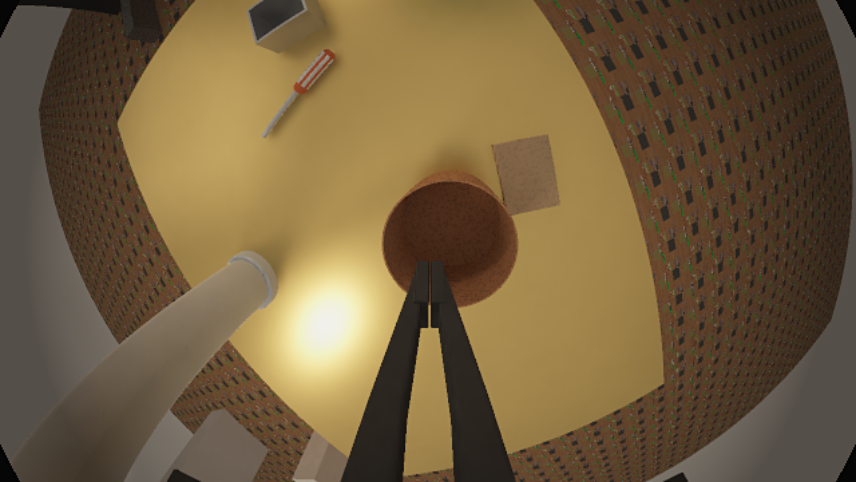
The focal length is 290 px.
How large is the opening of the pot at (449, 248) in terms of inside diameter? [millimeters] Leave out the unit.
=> 114
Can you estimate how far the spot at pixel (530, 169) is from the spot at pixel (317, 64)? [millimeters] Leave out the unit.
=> 264
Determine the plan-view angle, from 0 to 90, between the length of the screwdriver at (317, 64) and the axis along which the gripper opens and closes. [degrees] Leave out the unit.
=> 44
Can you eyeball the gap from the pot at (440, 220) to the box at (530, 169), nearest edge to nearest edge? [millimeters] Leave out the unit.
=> 5
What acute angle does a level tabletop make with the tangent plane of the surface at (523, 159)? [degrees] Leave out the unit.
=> 0
